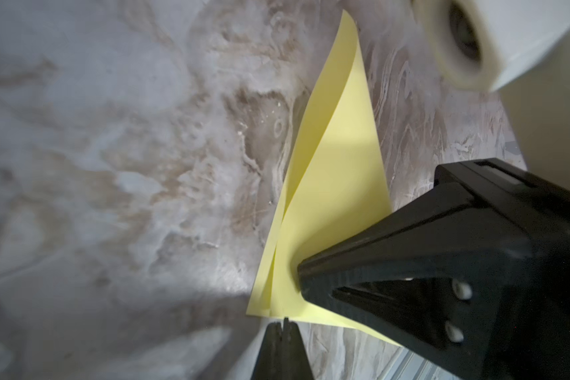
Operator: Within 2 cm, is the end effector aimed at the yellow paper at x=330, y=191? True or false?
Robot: False.
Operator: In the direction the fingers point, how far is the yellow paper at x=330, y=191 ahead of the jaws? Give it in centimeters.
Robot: That'd be 4.3 cm.
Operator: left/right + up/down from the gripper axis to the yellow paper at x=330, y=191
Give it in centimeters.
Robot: Go 2.4 cm to the right and 4.1 cm up.
